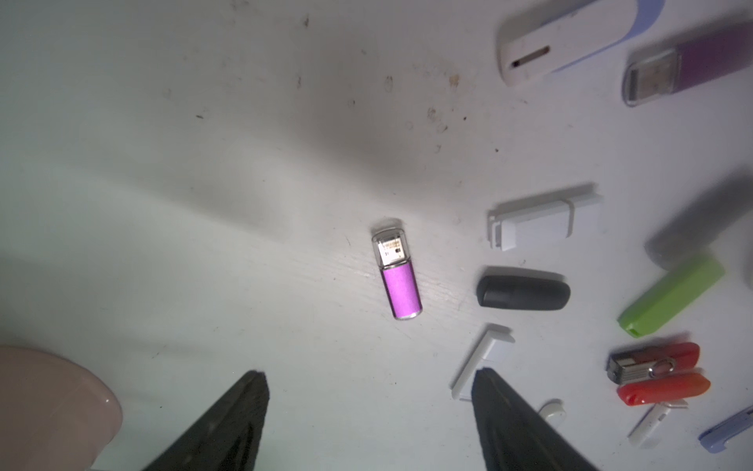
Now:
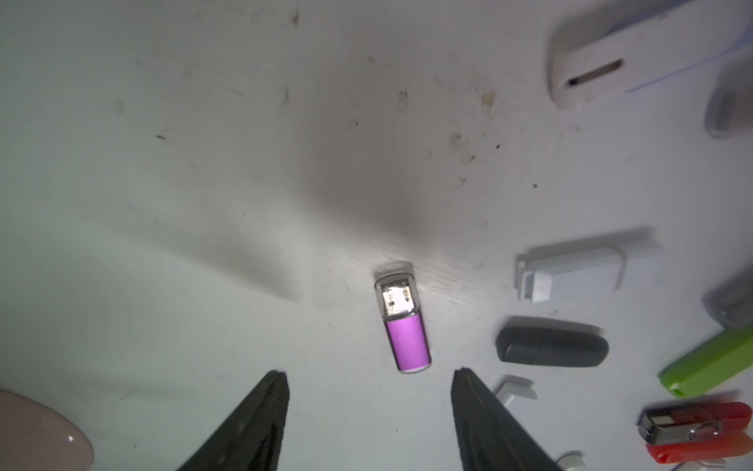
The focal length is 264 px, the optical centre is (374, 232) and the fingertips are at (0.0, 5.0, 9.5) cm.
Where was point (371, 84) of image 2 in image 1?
[364, 70]
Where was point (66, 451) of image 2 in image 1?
[99, 413]
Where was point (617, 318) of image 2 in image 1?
[575, 265]
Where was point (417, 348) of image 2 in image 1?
[409, 296]
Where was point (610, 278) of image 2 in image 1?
[562, 226]
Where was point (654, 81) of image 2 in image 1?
[575, 61]
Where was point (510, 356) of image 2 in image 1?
[487, 302]
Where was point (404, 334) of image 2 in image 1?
[398, 284]
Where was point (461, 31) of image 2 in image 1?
[430, 29]
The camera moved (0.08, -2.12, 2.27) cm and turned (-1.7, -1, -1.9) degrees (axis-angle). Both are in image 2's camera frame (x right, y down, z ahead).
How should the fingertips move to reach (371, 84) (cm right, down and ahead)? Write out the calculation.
In image 1: (364, 70)
Lens distortion: small, but non-square pixels can throw off triangulation
Depth by eye ≈ 8.1 cm
Right of the camera ≈ -0.1 cm
Down from the camera ≈ -4.3 cm
From the fingertips = (right, down, depth) - fingertips = (-0.1, -4.3, 8.1) - (0.0, 5.0, 9.5) = (-0.1, -9.3, -1.4) cm
Would closing now pinch that exact spot? no
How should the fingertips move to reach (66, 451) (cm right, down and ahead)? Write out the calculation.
In image 1: (99, 413)
Lens distortion: small
Corrected for the turn = (99, 413) rotated by (1.7, 1, 1.9) degrees = (108, 390)
Shift in y = 390 - 451 = -61 px
Pixels from centre = 390 - 232 = 158 px
Depth = (focal length * move down - pixels from centre * move ahead) / shift = (264 * (-2.12) - 158 * 2.27) / (-61) = (-559.68 - 358.66) / (-61) = -918.34 / (-61) = 15.1 cm
Right of the camera ≈ -17.7 cm
Down from the camera ≈ 11.8 cm
From the fingertips = (right, down, depth) - fingertips = (-17.7, 11.8, 15.1) - (0.0, 5.0, 9.5) = (-17.7, 6.8, 5.6) cm
Would closing now pinch that exact spot? no
